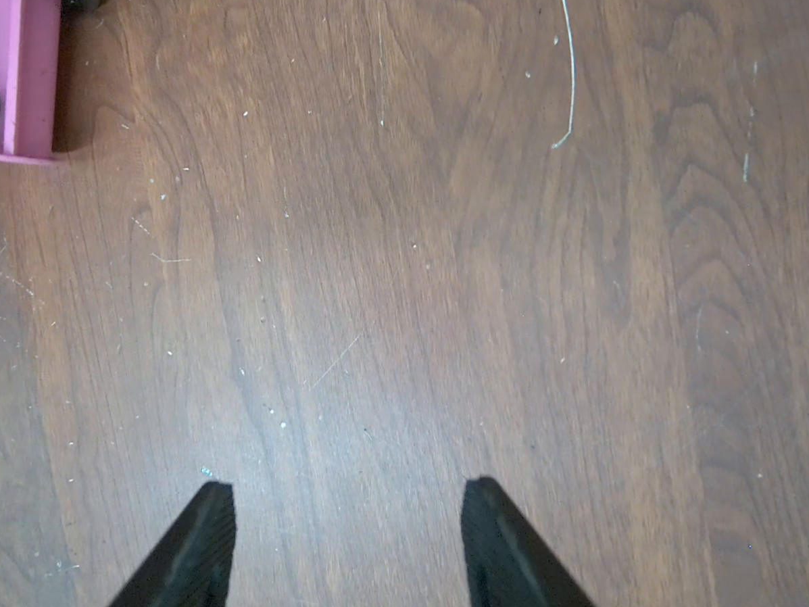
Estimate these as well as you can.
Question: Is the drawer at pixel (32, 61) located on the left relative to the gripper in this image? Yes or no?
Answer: Yes

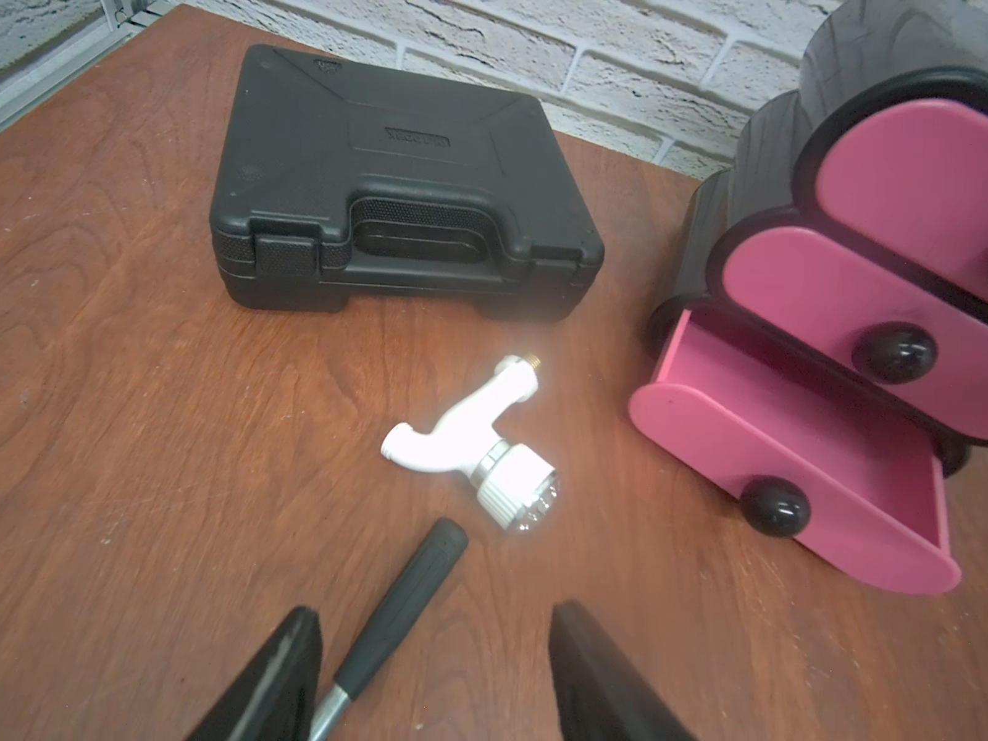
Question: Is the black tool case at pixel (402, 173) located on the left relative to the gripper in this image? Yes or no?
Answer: Yes

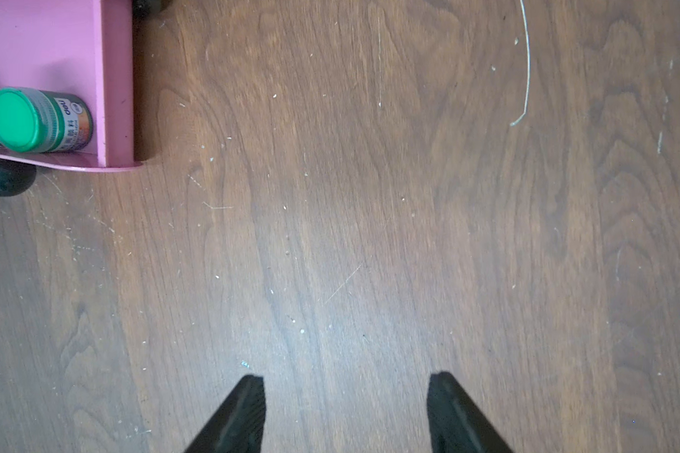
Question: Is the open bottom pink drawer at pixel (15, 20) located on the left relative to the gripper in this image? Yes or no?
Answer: Yes

